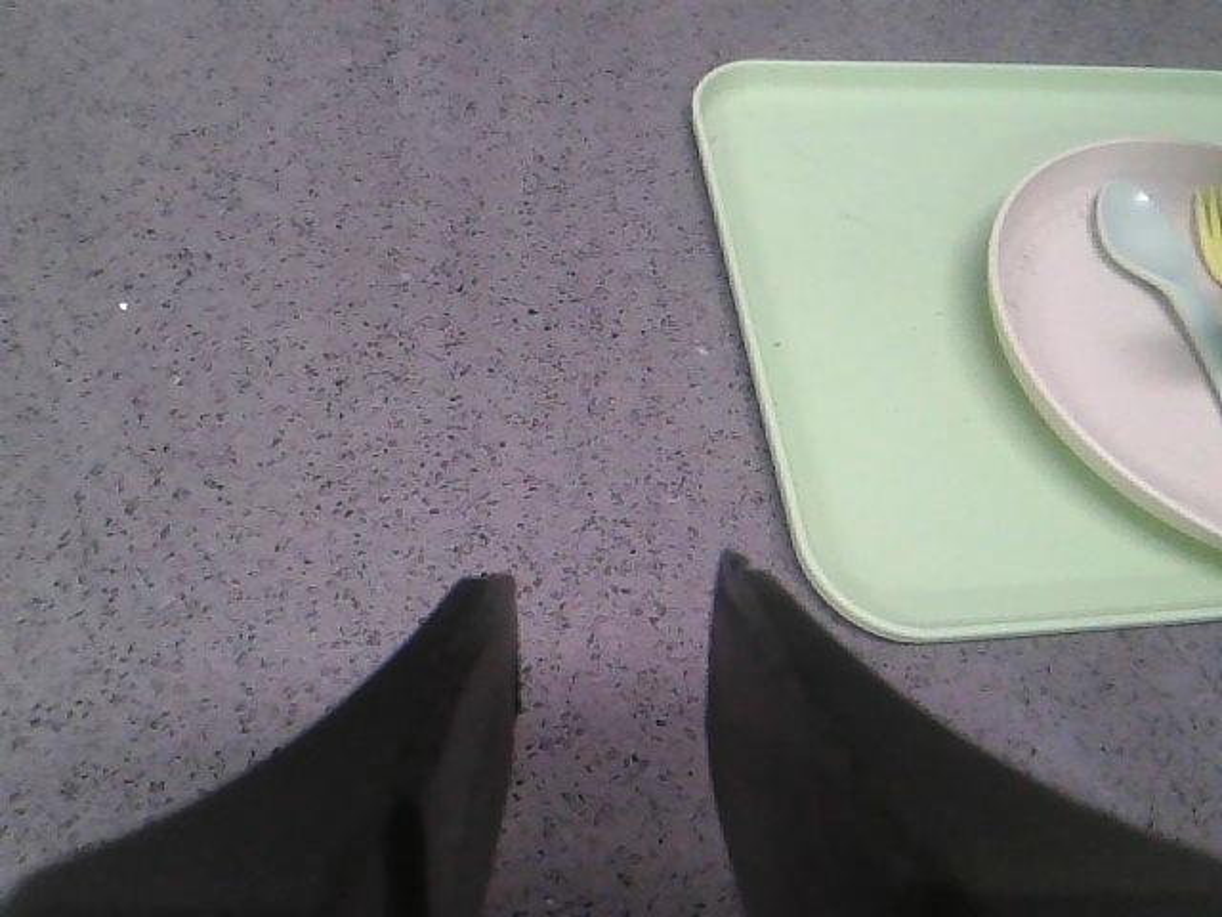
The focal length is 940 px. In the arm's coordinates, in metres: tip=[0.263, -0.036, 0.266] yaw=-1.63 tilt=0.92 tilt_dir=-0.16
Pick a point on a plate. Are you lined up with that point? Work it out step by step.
Plate: pixel (1096, 348)
Going straight down, the gripper lands at: (510, 856)
Error right in the picture ≈ 0.206 m
Error up in the picture ≈ 0.179 m
Picture right, in the arm's axes = (cos(yaw), sin(yaw)) = (cos(-1.63), sin(-1.63)) = (-0.059, -0.998)
Picture up, in the arm's axes = (-sin(yaw), cos(yaw)) = (0.998, -0.059)
Move = error right × picture right + error up × picture up = 0.206 × (-0.059, -0.998) + 0.179 × (0.998, -0.059) = (0.166, -0.216) m
New position = tip + move = (0.263, -0.036) + (0.166, -0.216) = (0.429, -0.252) m
Length of the move = √(0.166² + (-0.216)²) = 0.272 m
Lined up (within 0.02 m)? 0.272 ≥ 0.02, so no
